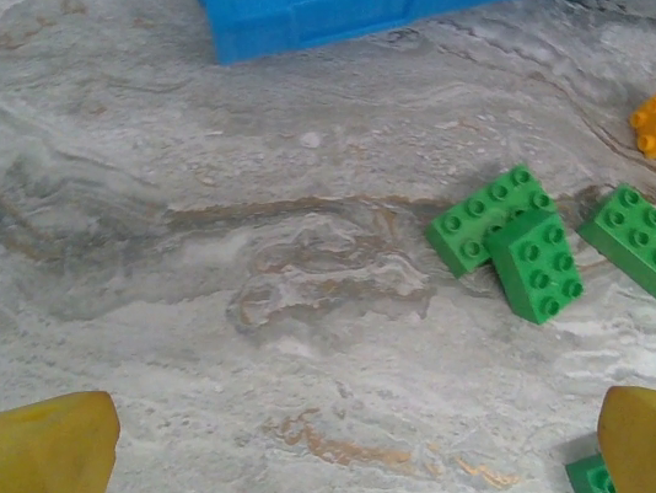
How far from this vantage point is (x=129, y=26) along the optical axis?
290 mm

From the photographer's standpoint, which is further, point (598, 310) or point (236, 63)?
point (236, 63)

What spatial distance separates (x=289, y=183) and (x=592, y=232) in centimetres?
16.9

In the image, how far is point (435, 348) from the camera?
0.24m

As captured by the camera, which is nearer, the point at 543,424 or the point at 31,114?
the point at 543,424

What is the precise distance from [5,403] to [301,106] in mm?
211

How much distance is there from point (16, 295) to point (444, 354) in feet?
0.70

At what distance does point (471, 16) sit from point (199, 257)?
0.752 feet

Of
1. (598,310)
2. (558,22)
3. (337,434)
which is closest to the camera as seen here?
(337,434)

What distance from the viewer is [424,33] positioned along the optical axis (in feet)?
0.98

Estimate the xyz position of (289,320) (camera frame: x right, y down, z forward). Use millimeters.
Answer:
(-19, 37, 246)

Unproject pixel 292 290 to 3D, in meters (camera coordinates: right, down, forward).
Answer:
(-0.018, 0.023, 0.250)

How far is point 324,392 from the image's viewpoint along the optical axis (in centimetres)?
23.7

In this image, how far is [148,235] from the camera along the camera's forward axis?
0.836 ft

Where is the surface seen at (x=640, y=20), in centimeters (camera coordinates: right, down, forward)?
(21.4, -15.4, 31.4)

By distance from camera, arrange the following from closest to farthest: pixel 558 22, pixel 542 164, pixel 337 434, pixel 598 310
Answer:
pixel 337 434, pixel 598 310, pixel 542 164, pixel 558 22

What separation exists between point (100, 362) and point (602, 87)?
13.01 inches

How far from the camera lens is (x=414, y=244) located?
0.26 metres

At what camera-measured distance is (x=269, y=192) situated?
265 mm

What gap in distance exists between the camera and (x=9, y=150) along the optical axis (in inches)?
10.39

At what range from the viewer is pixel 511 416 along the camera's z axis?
238 millimetres

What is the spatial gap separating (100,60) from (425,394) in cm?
26.0
